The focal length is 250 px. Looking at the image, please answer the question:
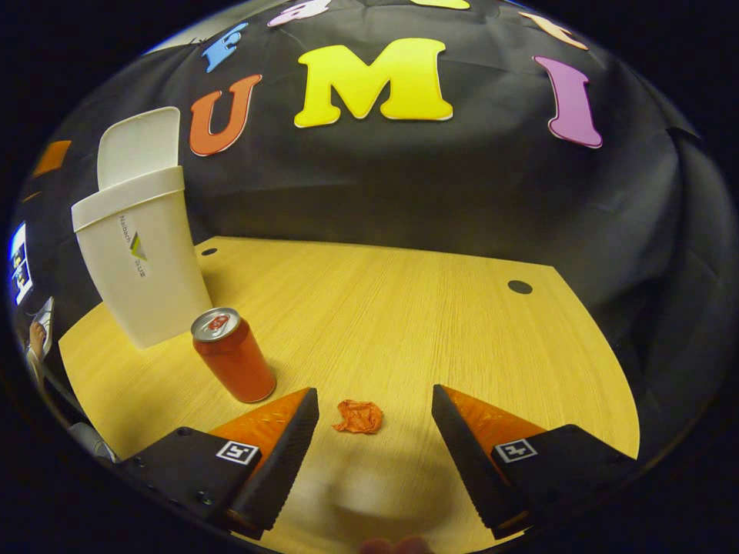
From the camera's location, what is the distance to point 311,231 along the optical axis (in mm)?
643

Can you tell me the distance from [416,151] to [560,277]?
481 mm

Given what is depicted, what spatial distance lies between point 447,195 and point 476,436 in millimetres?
515

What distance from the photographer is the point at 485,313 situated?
37.9 centimetres

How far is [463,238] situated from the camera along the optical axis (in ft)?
1.80

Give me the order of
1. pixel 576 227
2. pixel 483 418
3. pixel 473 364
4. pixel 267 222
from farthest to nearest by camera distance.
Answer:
pixel 267 222 → pixel 576 227 → pixel 473 364 → pixel 483 418

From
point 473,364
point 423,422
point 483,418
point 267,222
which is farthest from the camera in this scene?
point 267,222

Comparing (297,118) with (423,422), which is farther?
(297,118)

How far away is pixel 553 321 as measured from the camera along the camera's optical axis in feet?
1.12

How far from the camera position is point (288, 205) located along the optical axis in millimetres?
600

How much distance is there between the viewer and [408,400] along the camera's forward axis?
24.0 centimetres

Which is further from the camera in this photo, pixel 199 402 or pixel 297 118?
pixel 297 118

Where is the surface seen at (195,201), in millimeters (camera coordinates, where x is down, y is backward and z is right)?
(-295, -651, -597)

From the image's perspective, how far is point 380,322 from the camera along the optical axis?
368 mm

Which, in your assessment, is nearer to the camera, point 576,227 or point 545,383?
point 545,383

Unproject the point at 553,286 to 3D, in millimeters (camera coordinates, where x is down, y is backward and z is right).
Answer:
(21, -445, 417)

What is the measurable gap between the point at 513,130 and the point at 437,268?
0.39 m

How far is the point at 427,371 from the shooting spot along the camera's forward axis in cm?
27.9

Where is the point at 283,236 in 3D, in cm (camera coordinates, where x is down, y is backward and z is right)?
(-13.3, -67.5, -24.8)

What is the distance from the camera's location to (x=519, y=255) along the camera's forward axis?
21.11 inches

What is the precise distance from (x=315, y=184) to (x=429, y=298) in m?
0.40

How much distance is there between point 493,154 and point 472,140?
0.180 feet

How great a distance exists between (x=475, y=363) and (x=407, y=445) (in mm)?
152
